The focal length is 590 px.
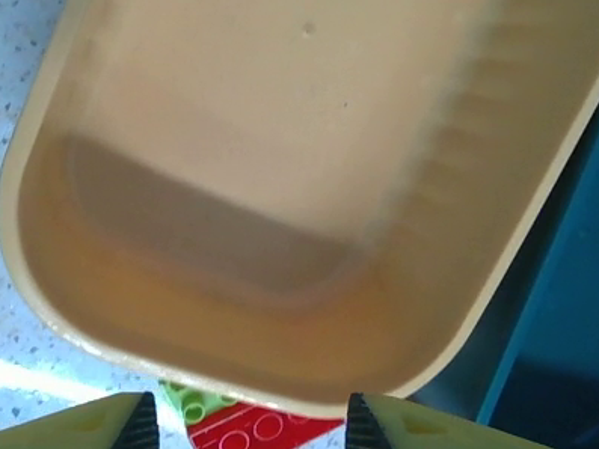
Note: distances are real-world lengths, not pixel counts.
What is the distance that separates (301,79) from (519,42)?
0.276 ft

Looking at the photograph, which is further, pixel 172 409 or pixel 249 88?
pixel 172 409

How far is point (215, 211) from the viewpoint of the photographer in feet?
0.770

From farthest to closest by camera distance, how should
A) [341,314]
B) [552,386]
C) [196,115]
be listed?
1. [552,386]
2. [341,314]
3. [196,115]

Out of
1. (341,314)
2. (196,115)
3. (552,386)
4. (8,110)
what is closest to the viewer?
(8,110)

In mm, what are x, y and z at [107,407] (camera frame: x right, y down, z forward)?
(-27, 26, 80)

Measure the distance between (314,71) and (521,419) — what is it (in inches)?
8.44

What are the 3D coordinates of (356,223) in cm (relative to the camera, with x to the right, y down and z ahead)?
(2.4, 0.0, 25.7)

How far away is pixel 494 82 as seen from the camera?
23.3cm

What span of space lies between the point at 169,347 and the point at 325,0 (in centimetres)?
14.1

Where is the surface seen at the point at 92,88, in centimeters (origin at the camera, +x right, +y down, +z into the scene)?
(-7.4, -4.9, 20.3)

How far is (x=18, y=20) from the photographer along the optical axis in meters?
0.191

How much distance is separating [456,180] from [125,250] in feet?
0.430

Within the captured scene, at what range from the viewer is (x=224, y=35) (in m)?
0.215

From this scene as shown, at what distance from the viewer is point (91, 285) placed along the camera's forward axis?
0.184 meters

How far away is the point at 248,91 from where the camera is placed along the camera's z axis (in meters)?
0.225

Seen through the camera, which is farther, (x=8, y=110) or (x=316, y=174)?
(x=316, y=174)

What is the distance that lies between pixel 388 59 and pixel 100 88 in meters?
0.115

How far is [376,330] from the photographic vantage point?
22.7cm

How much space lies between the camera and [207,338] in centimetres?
19.5

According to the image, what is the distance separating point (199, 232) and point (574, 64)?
0.148m

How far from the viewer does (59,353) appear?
231mm

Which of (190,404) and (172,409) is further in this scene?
(172,409)
